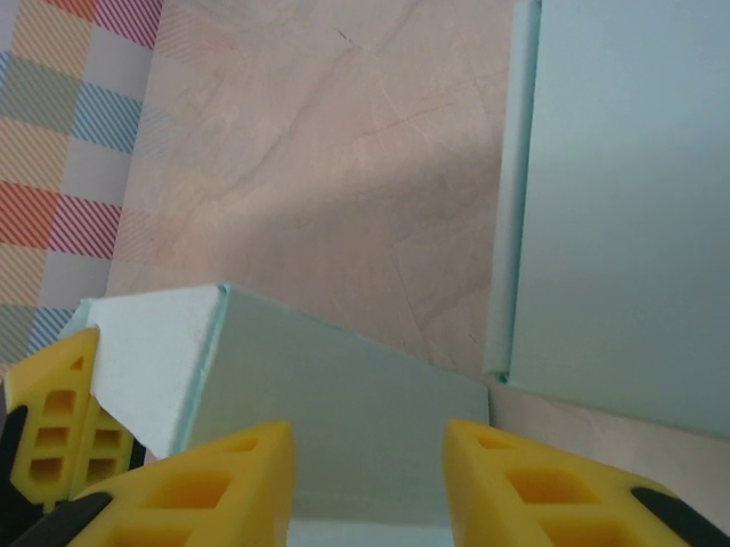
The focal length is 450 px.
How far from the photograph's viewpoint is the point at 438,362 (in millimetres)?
173

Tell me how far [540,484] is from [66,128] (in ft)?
2.621

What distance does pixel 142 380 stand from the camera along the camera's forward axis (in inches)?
4.79

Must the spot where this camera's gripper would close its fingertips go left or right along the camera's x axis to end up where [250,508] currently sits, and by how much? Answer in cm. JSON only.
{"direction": "left", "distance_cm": 1.7}

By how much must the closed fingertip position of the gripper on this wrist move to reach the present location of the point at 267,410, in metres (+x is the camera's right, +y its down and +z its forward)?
(-0.022, -0.005, 0.007)

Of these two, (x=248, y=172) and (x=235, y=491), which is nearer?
(x=235, y=491)

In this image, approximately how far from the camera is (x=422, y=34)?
20.9 cm

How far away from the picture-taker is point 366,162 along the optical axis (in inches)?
8.91

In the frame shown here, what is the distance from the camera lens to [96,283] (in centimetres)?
71.4

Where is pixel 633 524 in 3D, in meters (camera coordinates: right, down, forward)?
(0.034, 0.031, 0.055)

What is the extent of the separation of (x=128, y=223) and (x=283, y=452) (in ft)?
2.021

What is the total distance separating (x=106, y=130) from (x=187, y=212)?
15.56 inches

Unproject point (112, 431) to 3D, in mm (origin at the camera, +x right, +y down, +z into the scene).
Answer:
(-101, 64, 182)

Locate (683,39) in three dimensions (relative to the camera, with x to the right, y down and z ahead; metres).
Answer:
(0.063, -0.046, 0.087)

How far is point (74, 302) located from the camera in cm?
69.8

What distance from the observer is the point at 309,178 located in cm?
26.6

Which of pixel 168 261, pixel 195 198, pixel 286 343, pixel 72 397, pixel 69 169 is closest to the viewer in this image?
pixel 286 343

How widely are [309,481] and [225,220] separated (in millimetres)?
283

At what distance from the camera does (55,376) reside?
0.559 feet

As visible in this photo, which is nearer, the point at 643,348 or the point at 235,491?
the point at 235,491

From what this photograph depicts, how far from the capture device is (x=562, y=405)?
5.30 inches

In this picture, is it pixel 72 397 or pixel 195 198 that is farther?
pixel 195 198

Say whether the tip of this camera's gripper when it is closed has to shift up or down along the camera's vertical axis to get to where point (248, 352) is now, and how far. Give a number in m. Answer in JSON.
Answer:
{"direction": "up", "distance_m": 0.018}

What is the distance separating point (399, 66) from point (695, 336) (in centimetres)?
18.4

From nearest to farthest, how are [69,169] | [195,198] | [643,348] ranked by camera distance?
[643,348]
[195,198]
[69,169]

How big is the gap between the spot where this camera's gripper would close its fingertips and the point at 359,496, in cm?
2.7

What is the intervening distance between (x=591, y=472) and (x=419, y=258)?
128 millimetres
